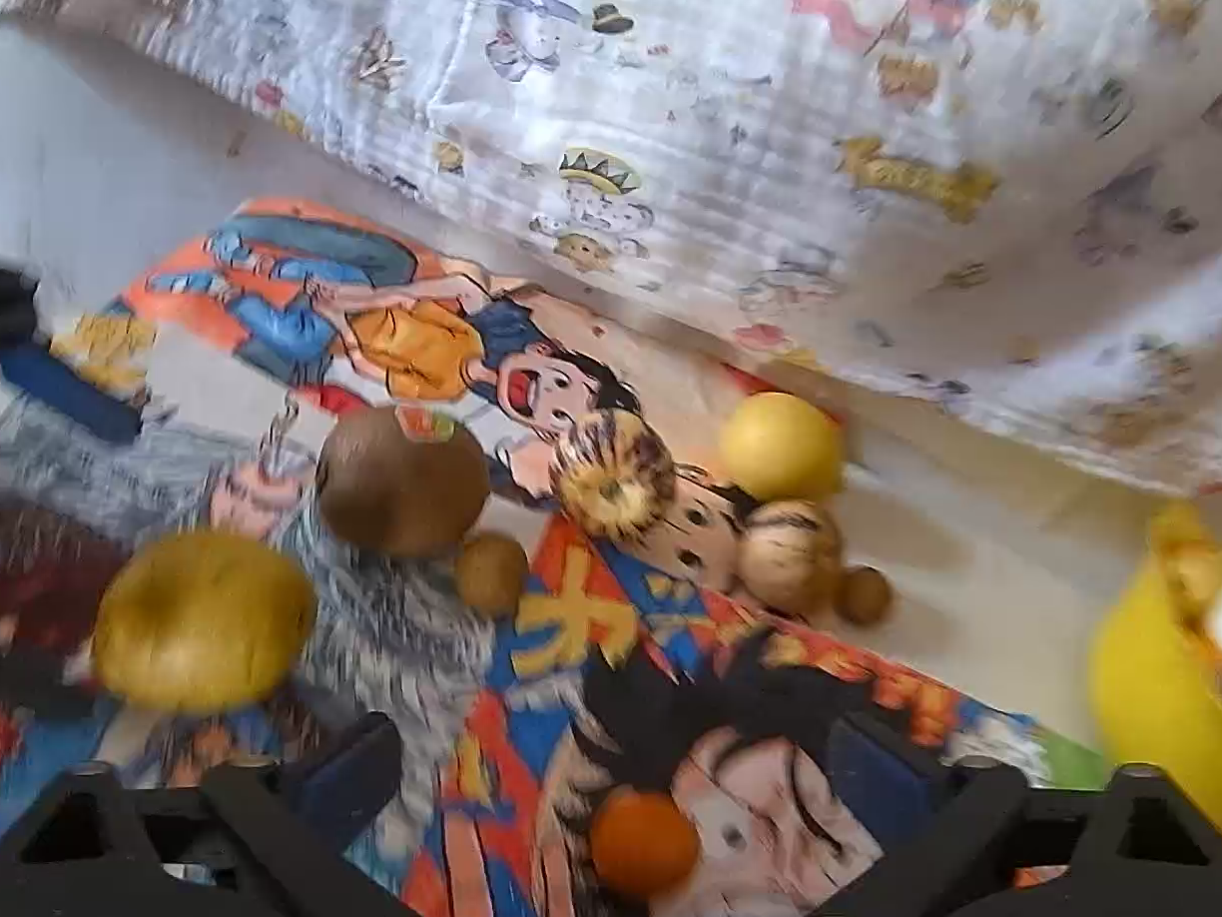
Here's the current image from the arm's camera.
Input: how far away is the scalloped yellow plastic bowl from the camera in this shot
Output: 11.6 inches
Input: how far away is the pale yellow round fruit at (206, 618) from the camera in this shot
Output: 7.0 inches
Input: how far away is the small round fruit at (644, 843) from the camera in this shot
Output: 8.3 inches
